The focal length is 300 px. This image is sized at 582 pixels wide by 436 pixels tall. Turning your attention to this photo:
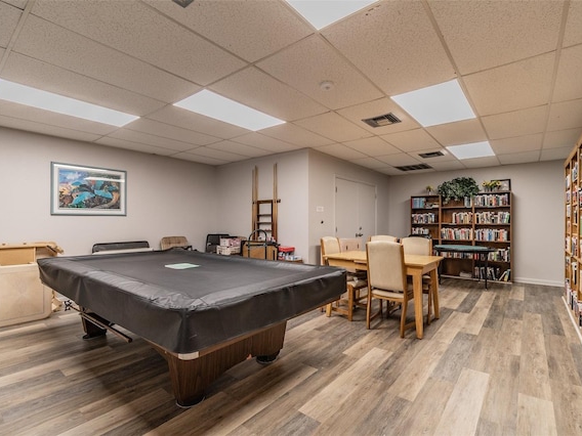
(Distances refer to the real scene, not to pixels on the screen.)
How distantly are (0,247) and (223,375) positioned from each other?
339 centimetres

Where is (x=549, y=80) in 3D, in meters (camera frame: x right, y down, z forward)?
(2.22, -1.18, 2.63)

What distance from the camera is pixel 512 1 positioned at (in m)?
1.71

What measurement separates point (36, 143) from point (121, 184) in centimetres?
124

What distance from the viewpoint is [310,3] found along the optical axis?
1.76m

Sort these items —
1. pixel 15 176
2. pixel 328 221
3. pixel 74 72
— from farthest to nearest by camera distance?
pixel 328 221
pixel 15 176
pixel 74 72

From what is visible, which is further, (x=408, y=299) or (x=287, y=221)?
(x=287, y=221)

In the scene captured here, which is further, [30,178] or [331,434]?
[30,178]

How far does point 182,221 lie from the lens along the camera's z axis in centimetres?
612

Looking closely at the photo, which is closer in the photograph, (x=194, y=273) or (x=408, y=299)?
(x=194, y=273)

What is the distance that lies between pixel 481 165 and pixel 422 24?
5.58 meters

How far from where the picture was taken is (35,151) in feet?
14.0

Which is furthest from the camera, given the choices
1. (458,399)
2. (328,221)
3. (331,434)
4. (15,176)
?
(328,221)

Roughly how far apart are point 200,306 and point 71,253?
4.38m

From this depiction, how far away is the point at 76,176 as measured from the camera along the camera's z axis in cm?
466

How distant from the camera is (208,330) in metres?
1.35

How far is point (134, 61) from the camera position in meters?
2.39

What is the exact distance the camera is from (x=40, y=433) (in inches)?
67.9

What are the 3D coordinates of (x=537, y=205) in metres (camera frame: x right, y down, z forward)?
(4.95, -0.26, 6.16)

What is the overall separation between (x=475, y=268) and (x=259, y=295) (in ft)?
21.0

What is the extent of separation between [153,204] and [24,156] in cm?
193

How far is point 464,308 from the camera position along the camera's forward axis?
170 inches

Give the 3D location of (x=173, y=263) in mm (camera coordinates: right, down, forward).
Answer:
(-1185, 460, 3068)
